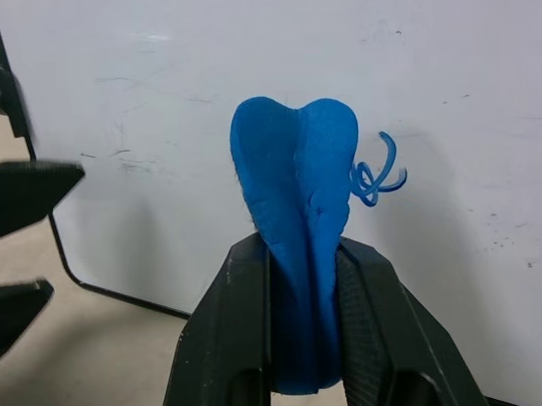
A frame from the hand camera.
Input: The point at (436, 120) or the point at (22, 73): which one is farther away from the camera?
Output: The point at (22, 73).
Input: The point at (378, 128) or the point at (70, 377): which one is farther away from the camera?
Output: The point at (70, 377).
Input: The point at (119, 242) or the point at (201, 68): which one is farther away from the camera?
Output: The point at (119, 242).
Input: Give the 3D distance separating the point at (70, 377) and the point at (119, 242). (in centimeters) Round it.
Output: 7 centimetres.
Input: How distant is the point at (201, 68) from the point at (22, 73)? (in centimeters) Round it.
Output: 9 centimetres.
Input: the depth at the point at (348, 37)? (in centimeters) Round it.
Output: 12 centimetres.
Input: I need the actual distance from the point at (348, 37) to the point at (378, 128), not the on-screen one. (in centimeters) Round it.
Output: 3 centimetres.
